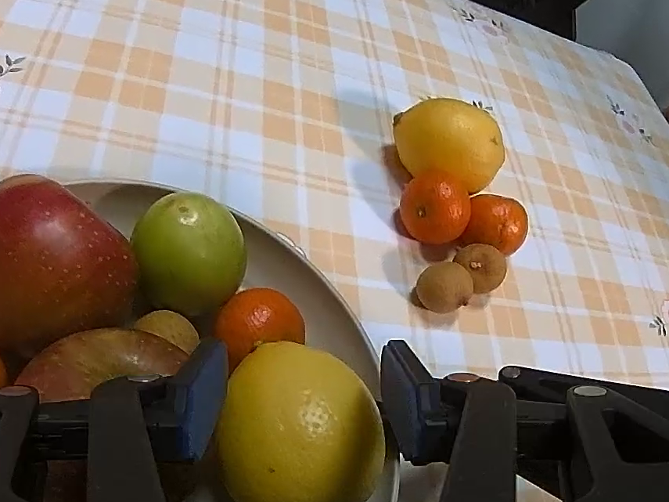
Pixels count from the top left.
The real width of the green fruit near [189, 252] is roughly 1.8 inches.
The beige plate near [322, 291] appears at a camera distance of 9.4 inches.
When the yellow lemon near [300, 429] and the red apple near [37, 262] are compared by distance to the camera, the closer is the yellow lemon.
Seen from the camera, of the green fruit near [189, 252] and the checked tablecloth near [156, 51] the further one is the checked tablecloth.
